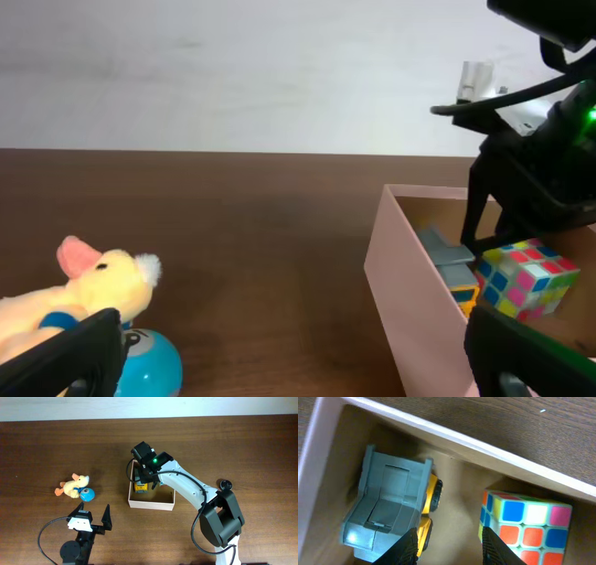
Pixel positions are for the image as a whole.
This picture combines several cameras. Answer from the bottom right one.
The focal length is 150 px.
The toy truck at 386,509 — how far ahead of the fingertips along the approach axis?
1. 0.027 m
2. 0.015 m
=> 1
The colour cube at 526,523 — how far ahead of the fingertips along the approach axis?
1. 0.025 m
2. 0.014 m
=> 1
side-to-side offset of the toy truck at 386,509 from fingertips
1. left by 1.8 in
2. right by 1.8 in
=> 1
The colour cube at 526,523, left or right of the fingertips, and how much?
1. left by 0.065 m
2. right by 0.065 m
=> 2
